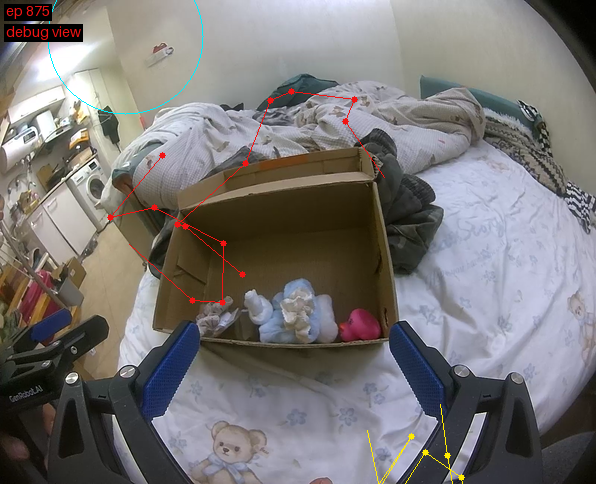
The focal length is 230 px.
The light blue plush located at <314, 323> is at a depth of 26 centimetres.
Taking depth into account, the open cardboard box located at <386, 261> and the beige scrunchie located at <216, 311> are 23 centimetres apart.
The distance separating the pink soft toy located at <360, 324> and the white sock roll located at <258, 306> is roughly 12 centimetres.
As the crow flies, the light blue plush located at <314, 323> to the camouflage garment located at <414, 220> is 22 centimetres.
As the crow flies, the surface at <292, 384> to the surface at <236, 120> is 98 centimetres.
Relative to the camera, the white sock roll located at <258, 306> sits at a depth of 27 centimetres.
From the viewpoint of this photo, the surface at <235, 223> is 34 centimetres away.
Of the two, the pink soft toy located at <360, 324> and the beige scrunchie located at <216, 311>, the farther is the beige scrunchie.
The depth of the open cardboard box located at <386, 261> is 22 centimetres.
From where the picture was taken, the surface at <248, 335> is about 30 centimetres away.
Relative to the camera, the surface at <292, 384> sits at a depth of 25 centimetres.
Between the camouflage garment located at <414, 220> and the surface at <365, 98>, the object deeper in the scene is the surface at <365, 98>.
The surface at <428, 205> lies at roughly 34 centimetres from the camera.
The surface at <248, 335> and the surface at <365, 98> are 102 centimetres apart.
